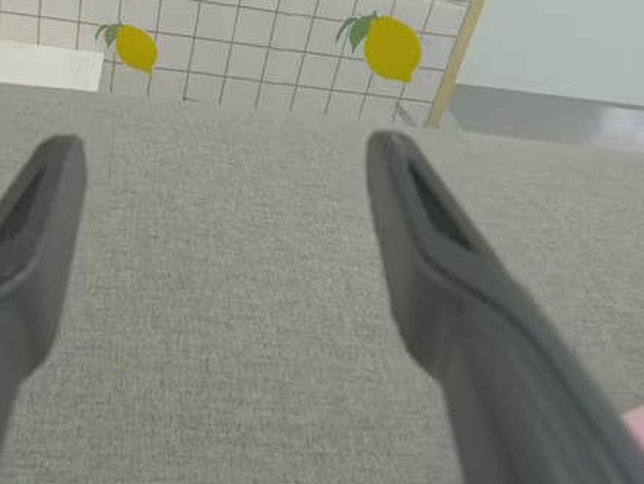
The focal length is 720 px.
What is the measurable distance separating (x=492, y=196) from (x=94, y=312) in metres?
0.222

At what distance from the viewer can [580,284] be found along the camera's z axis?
341mm

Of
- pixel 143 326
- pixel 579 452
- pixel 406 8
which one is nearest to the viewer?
pixel 579 452

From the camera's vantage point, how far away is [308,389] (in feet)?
0.837

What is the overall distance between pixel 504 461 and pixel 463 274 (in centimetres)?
2.0

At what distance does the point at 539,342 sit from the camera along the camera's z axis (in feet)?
0.254

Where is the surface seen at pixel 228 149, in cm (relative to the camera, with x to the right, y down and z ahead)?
(-4.7, -4.8, 36.6)

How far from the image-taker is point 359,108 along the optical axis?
97.0 cm

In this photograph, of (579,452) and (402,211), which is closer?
(579,452)

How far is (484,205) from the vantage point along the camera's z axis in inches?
14.89

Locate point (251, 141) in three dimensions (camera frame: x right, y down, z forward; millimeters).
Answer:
(-36, -55, 381)

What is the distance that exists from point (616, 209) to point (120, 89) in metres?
0.651

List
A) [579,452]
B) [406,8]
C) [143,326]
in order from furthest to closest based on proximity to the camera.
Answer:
[406,8] → [143,326] → [579,452]

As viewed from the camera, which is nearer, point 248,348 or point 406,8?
point 248,348

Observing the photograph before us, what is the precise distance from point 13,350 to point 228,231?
0.228 meters

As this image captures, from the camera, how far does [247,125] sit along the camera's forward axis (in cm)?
40.3

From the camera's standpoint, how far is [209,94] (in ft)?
2.995

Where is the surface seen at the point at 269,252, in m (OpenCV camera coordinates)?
(-0.022, 0.003, 0.302)

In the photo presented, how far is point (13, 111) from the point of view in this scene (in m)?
0.347

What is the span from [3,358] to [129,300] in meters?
0.188

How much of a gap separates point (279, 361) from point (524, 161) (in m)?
0.243

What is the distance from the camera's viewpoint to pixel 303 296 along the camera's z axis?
0.288 meters
